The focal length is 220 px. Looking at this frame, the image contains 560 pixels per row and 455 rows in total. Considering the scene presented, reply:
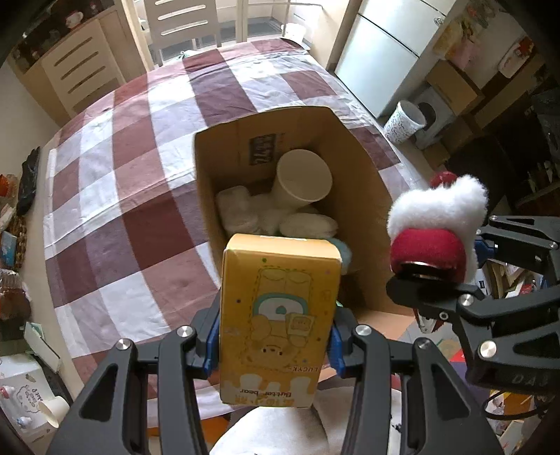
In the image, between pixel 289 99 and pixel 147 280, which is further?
pixel 289 99

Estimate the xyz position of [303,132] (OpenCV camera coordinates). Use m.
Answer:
(0.034, -0.118, 0.233)

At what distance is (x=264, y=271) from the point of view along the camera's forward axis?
0.08m

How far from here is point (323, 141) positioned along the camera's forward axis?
9.54 inches

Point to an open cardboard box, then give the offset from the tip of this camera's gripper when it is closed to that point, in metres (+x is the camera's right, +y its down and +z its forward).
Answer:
[363, 165], offset (0.090, -0.104, 0.069)

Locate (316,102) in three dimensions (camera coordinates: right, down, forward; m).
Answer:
(0.090, -0.289, 0.406)

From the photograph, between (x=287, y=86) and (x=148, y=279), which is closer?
(x=148, y=279)

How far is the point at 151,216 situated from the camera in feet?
1.04

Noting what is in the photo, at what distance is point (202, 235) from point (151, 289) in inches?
4.87

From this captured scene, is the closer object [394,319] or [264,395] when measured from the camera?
[264,395]

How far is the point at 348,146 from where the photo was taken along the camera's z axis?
0.684 ft

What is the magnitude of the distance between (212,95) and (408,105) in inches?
57.26

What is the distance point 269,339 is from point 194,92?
50.3 centimetres

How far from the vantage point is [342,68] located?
134.2 centimetres

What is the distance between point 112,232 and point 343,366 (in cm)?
39.5

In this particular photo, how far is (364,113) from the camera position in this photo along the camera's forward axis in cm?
41.8

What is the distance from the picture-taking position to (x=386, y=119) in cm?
135.5

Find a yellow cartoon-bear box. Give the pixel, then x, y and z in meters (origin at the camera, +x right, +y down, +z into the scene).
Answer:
(277, 315), at (0.001, 0.033, 0.084)

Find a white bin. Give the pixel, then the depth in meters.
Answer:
[405,120], 1.092 meters

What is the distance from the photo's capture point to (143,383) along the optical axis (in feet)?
0.20
